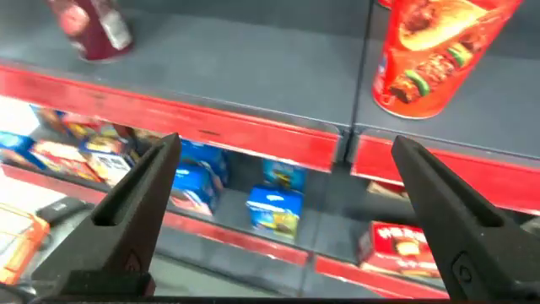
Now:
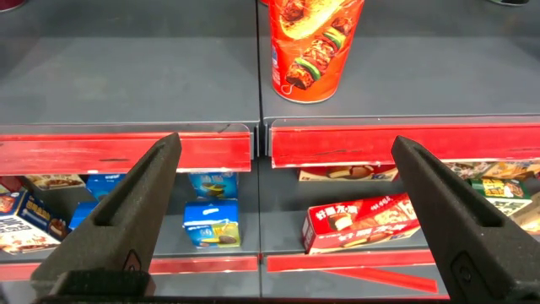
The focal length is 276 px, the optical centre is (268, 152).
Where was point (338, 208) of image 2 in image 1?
[405, 231]
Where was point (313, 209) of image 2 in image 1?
[378, 224]
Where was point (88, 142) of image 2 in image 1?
[192, 112]
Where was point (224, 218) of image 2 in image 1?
[287, 208]
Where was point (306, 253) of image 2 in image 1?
[357, 266]
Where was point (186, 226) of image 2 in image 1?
[250, 205]
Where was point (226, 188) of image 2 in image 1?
[294, 180]
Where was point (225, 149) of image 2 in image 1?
[309, 145]
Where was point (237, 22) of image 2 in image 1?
[347, 20]
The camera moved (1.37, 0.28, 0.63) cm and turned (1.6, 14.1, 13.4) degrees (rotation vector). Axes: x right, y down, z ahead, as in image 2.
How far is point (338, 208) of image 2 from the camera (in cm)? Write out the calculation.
Same point in image 1: (405, 231)
Lens distortion: small
Without the rotation = (405, 231) rotated by (-1.6, -14.1, -13.4) degrees = (343, 208)
Disparity in x = 343 − 338 = 5 px, too small to triangulate
Estimated depth ≈ 53.2 cm
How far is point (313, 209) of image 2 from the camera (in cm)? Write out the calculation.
Same point in image 1: (378, 224)
Lens distortion: small
Without the rotation = (378, 224) rotated by (-1.6, -14.1, -13.4) degrees = (319, 209)
Disparity in x = 319 − 313 = 6 px, too small to triangulate
Estimated depth ≈ 53.3 cm
